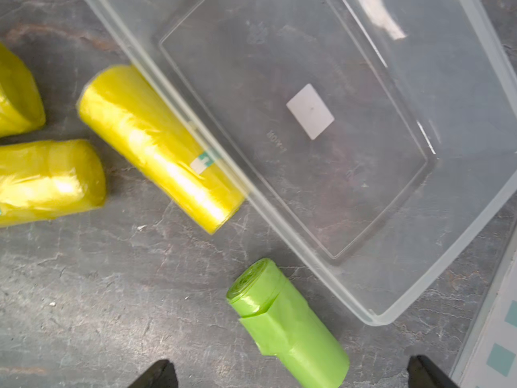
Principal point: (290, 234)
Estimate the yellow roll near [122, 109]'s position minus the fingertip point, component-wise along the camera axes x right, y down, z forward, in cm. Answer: -11.8, -12.8, 9.5
